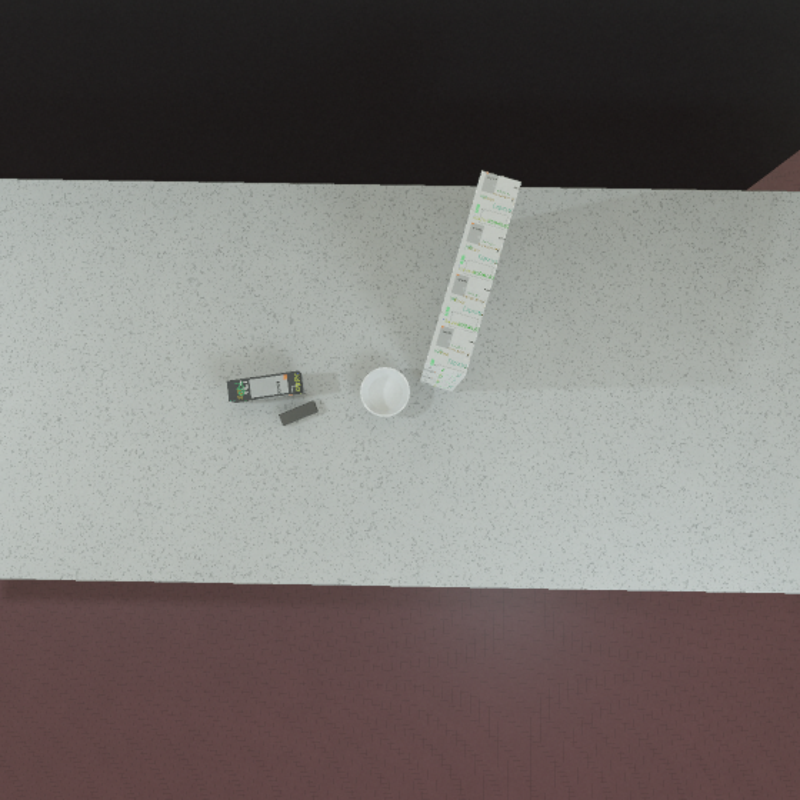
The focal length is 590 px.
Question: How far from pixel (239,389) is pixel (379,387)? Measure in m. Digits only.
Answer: 0.188

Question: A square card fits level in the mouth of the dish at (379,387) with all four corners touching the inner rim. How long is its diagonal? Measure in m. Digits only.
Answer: 0.063

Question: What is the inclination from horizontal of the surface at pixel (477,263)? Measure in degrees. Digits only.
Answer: 0

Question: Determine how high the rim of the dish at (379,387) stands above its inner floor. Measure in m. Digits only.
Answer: 0.019

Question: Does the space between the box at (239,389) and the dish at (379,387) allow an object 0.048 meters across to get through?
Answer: Yes.

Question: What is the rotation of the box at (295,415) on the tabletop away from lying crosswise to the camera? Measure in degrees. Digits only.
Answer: 23

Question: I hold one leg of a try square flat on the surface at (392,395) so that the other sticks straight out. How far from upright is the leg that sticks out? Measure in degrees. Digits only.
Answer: 1

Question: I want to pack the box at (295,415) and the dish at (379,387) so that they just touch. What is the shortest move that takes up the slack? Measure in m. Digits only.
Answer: 0.063

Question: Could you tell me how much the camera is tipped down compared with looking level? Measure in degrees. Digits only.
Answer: 85

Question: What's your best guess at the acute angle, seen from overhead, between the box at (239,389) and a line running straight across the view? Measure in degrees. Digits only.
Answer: 8

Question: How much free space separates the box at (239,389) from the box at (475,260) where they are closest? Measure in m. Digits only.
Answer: 0.160

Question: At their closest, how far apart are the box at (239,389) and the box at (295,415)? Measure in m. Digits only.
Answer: 0.015

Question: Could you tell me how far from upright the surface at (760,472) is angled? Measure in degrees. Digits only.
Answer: 90

